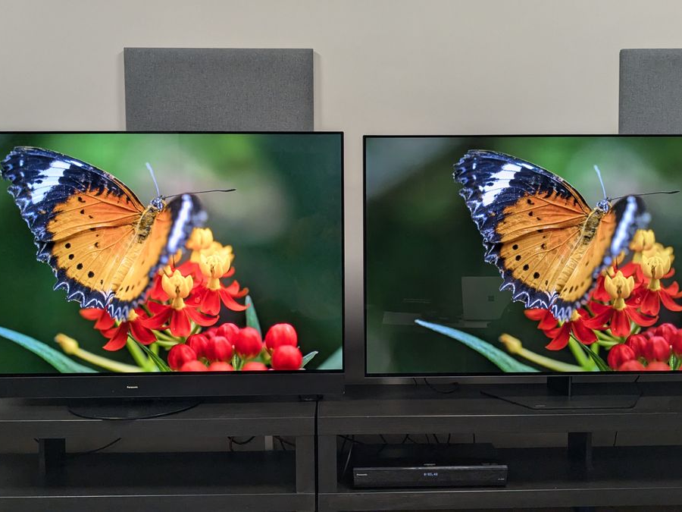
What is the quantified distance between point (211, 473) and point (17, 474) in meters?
0.60

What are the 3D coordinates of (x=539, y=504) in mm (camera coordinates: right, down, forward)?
(583, 726, 2072)

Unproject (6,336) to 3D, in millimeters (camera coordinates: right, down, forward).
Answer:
(-1023, 245, 2174)

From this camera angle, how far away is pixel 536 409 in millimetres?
2123

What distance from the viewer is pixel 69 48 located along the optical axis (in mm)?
2460

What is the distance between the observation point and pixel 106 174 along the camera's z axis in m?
2.14

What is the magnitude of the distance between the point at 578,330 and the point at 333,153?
0.95 m

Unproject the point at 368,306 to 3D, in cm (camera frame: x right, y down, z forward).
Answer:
(9, 16, 220)

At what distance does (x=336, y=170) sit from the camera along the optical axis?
2.16 m

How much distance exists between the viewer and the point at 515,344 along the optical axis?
2.22m

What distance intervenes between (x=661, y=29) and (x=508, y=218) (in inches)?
38.1

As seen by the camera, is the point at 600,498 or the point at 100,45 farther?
the point at 100,45

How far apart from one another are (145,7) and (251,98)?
0.49 metres

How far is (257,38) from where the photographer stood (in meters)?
2.47

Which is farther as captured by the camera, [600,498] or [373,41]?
[373,41]

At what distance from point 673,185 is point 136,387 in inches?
69.7

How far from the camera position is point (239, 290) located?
218 centimetres

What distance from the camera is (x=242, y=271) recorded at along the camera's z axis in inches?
85.5

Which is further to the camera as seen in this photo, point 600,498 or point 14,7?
point 14,7

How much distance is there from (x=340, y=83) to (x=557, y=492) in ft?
4.93

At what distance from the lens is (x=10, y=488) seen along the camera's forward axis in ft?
6.91
